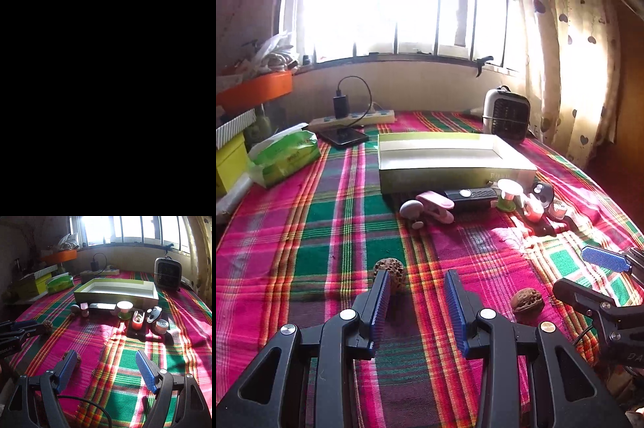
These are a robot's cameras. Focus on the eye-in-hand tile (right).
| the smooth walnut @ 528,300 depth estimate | 13.7 cm |
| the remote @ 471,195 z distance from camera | 24.0 cm |
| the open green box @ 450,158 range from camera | 36.0 cm |
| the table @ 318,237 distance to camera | 19.8 cm |
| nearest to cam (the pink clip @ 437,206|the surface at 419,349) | the surface at 419,349 |
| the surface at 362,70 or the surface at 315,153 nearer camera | the surface at 315,153 |
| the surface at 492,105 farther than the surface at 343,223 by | 19.3 cm |
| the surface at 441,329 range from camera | 13.8 cm |
